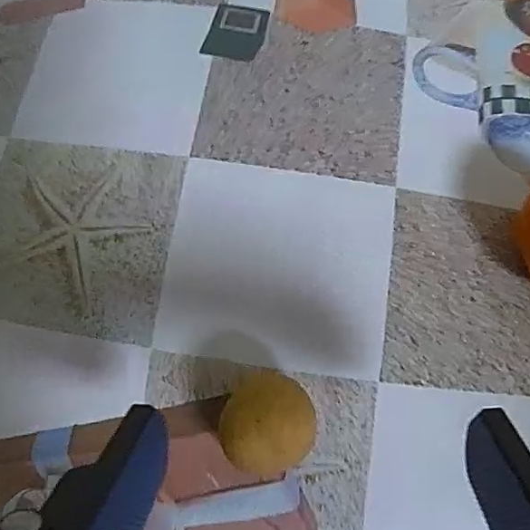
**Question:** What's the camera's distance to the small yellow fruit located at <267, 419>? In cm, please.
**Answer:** 13.2 centimetres.

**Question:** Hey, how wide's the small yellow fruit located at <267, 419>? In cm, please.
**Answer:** 2.5 centimetres.

